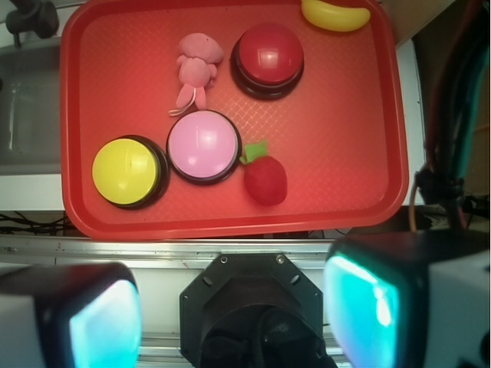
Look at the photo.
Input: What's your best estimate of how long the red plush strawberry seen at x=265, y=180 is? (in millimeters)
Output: 68 millimeters.
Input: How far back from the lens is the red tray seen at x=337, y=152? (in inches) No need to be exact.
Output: 12 inches.
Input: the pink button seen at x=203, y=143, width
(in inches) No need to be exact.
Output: 3 inches.
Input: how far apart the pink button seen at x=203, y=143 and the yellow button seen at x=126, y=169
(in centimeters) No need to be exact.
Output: 8 centimeters.
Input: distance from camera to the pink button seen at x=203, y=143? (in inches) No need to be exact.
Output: 10 inches.
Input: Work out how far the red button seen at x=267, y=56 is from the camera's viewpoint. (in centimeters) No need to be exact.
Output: 26 centimeters.
